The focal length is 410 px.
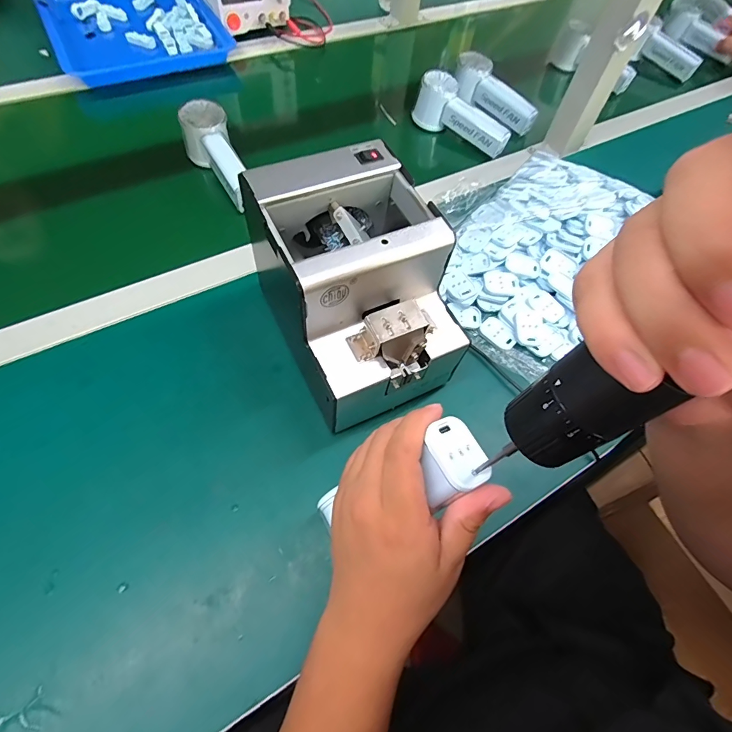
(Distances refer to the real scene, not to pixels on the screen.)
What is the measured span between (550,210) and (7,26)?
0.949 metres

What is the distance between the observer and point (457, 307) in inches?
17.58

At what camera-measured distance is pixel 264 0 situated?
708 millimetres

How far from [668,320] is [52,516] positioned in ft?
1.351

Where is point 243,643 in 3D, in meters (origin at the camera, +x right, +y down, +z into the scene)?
(-0.086, 0.195, 0.288)

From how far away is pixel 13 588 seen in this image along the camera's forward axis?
0.972 feet

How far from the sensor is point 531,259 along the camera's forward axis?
0.477m

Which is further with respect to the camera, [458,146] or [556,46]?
[556,46]

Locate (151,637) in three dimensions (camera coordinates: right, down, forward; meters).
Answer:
(-0.150, 0.190, 0.286)

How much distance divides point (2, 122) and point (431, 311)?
103.6cm

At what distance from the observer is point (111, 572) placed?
30.4 cm

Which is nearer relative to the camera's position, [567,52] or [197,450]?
[197,450]

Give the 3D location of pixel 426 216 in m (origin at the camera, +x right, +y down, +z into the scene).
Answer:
(0.047, -0.114, 0.314)

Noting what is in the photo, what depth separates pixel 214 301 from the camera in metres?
0.413

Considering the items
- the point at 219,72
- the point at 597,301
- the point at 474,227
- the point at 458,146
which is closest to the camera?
the point at 597,301

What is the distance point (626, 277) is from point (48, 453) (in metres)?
0.423

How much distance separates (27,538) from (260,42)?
828 mm

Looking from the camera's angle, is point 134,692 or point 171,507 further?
point 171,507

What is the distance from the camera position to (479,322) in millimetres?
440

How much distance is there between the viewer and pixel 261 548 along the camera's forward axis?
318 millimetres

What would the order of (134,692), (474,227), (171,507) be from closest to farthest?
(134,692) → (171,507) → (474,227)

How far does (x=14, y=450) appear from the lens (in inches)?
13.59

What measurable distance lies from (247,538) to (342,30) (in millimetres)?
899
